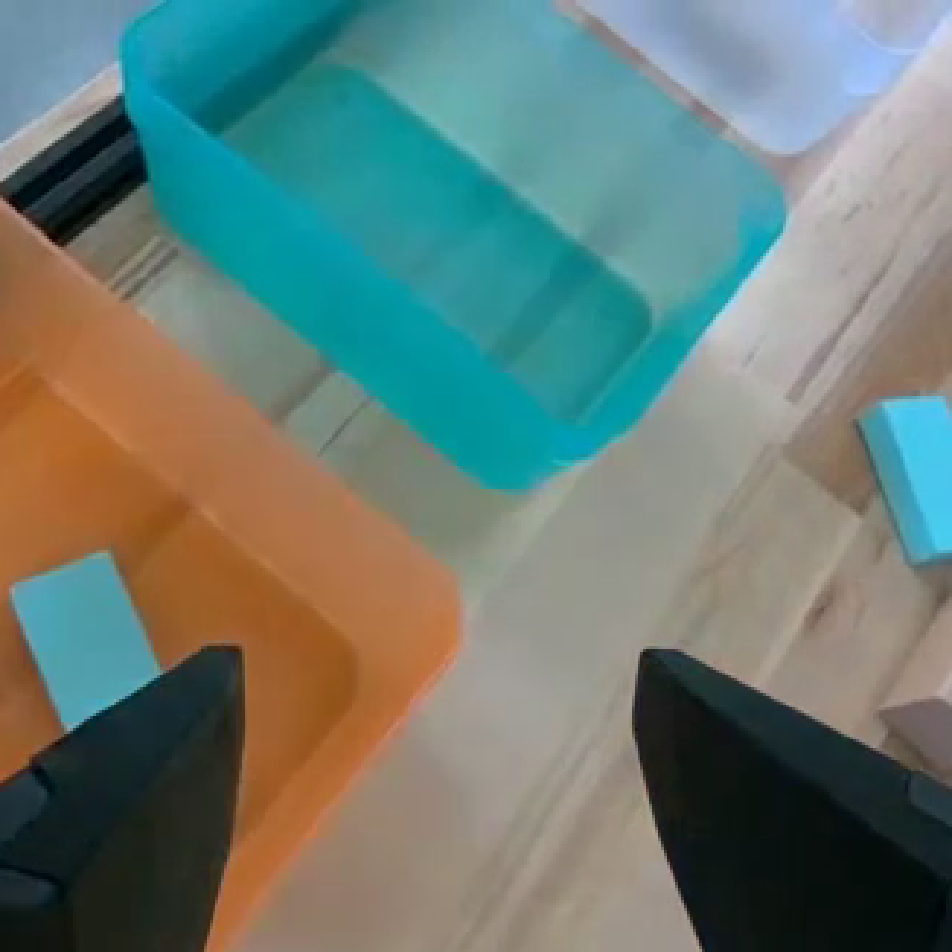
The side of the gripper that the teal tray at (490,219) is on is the right.
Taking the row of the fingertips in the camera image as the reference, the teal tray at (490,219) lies above it.
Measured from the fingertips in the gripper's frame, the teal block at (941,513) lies 19.3 centimetres right, 5.2 centimetres down and 22.1 centimetres forward.
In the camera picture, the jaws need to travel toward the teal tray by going up.
